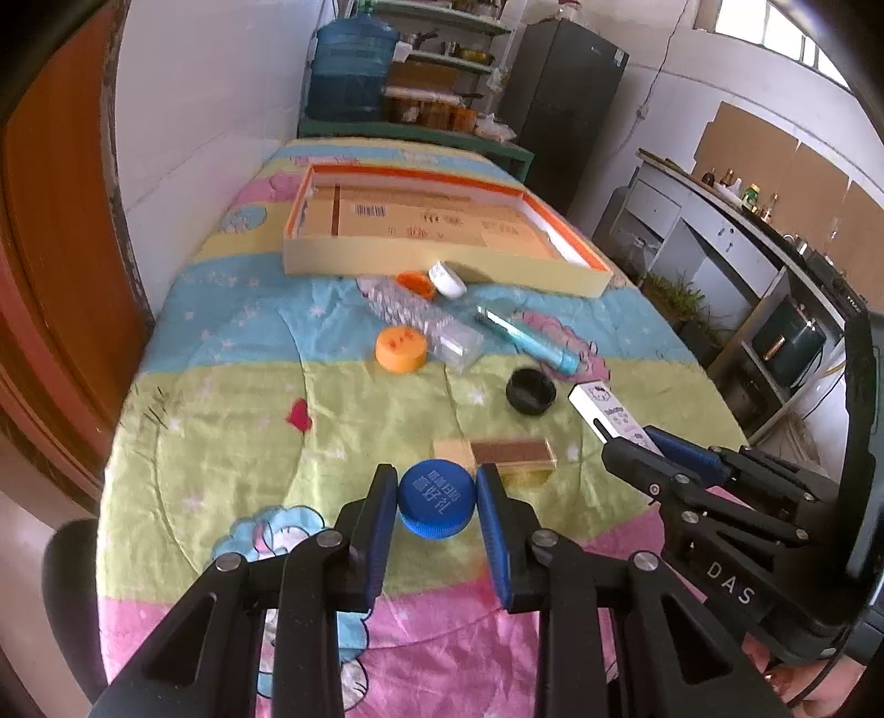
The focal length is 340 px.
Would the orange cap at (x=400, y=347) be narrow enough for fingers opened to 1.2 cm? Answer: No.
In the image, to move the blue bottle cap at (x=437, y=492) to the shallow orange-rimmed cardboard box at (x=357, y=220), is the direction down or up? Answer: Up.
Is the orange cap at (x=400, y=347) a place that the blue bottle cap at (x=437, y=492) reaches by moving closer to the camera or farther from the camera? Answer: Farther.
The orange cap at (x=400, y=347) is the target. Does the shallow orange-rimmed cardboard box at (x=357, y=220) need to go farther from the camera or closer to it to reach it? Answer with one word. Answer: Closer.
Judging by the image, which way, down or up, should the orange cap at (x=400, y=347) go to reach the blue bottle cap at (x=437, y=492)? Answer: Down.
